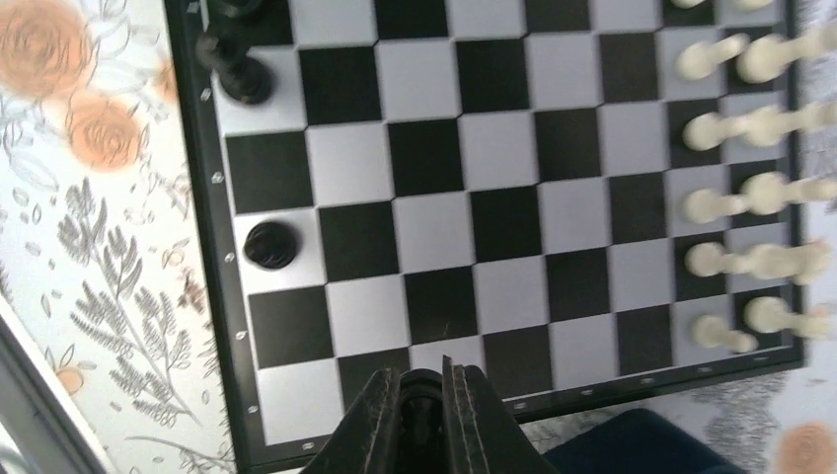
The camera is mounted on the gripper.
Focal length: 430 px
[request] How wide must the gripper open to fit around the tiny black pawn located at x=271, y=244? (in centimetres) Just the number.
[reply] 1.9
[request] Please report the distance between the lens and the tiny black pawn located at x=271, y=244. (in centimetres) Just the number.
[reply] 16.3
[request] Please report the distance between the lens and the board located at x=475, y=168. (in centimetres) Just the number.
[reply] 18.2
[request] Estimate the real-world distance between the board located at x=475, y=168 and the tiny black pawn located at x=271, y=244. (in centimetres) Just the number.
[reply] 8.9
